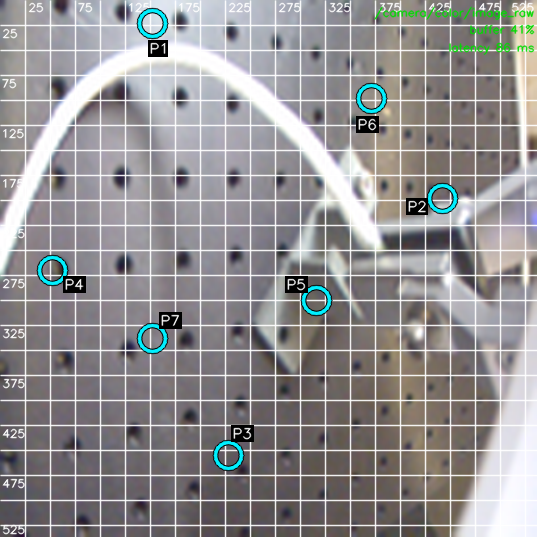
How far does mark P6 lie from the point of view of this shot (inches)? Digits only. 9.3
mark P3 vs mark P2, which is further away mark P2
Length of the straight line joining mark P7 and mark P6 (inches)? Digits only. 6.0
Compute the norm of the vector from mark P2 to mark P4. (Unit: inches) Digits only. 9.3
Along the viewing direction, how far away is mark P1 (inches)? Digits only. 6.3
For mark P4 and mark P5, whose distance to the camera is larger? mark P5
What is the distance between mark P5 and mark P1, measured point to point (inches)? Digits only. 4.7
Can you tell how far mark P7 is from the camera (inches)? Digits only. 6.6
